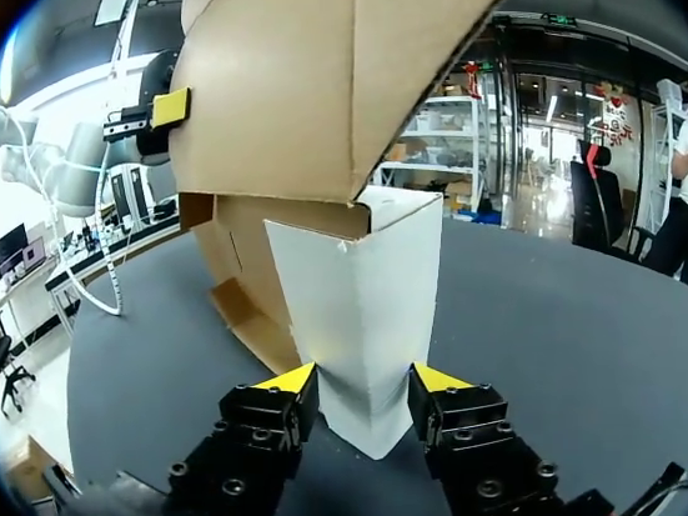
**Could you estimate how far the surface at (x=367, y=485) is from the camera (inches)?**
4.0 in

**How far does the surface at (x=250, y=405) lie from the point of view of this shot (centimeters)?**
7.2 cm

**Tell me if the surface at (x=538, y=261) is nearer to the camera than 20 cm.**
no

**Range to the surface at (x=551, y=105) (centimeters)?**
277.9 cm

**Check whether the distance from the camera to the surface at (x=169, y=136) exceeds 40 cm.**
no

